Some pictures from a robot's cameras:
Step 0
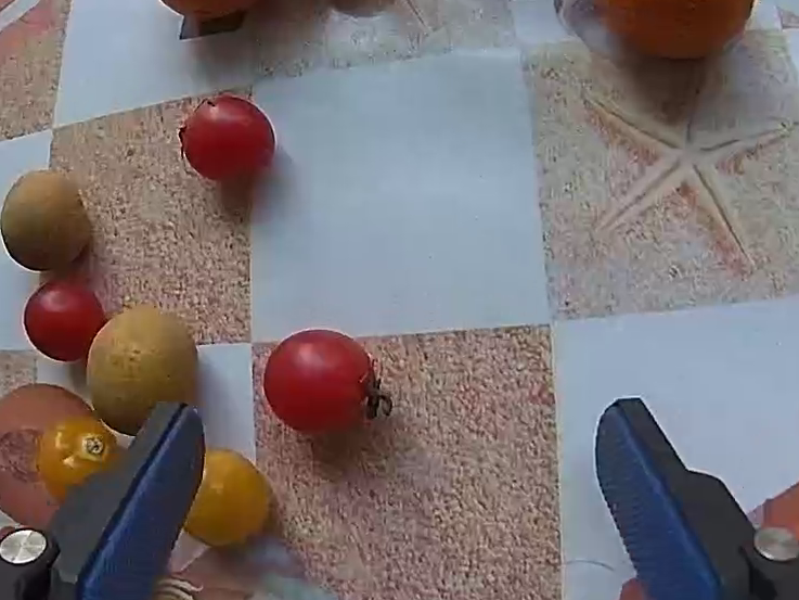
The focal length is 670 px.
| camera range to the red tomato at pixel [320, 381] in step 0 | 12.4 cm |
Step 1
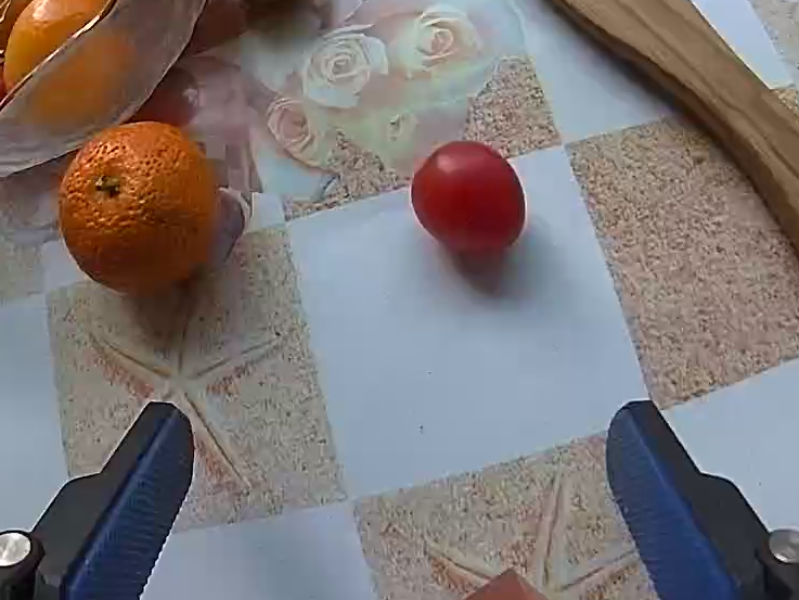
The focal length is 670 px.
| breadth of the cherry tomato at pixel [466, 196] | 2.4 cm |
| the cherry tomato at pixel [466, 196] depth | 12.9 cm |
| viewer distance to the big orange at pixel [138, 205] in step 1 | 12.5 cm |
